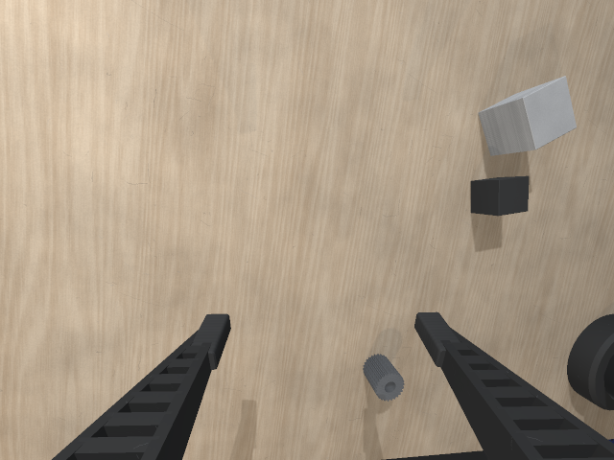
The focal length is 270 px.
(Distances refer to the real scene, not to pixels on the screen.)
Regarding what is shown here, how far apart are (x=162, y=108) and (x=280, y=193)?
0.09m

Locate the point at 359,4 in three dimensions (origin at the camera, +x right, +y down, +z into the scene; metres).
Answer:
(0.033, -0.144, 0.170)

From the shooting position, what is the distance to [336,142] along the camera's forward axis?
7.09 inches

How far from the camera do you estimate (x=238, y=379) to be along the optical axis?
0.19 metres

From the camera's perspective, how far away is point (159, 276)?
0.17 m

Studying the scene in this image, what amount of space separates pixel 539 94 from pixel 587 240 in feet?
0.52

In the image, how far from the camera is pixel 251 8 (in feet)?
0.52

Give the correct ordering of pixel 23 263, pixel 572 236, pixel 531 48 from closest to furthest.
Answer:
pixel 23 263
pixel 531 48
pixel 572 236

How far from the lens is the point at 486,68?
0.635ft

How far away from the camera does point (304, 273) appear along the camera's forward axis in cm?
19.0

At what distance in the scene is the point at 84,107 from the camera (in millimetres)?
149

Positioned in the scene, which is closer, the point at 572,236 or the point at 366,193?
the point at 366,193

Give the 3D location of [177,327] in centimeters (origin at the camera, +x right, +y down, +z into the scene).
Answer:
(-8.7, 6.5, 17.8)

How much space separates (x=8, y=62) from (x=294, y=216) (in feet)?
0.57

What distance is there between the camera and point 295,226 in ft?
0.60

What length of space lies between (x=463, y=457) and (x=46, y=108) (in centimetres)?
73.7

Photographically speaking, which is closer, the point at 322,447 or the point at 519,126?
the point at 519,126
